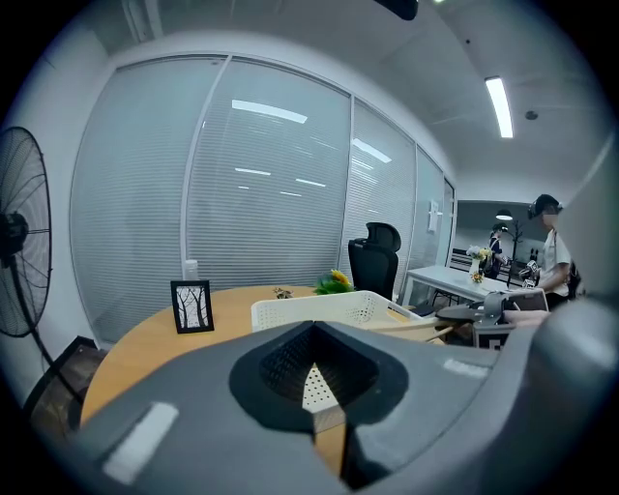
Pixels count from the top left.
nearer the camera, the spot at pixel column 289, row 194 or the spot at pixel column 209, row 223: spot at pixel column 209, row 223
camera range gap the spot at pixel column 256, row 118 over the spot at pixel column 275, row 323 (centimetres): 38.3
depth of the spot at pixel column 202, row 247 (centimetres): 72.3
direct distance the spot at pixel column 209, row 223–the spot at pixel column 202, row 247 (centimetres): 13.9
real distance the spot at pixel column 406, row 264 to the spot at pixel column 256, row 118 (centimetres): 199.6
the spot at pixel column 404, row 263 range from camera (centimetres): 154.0
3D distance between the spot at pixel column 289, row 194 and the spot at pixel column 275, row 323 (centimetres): 76.8
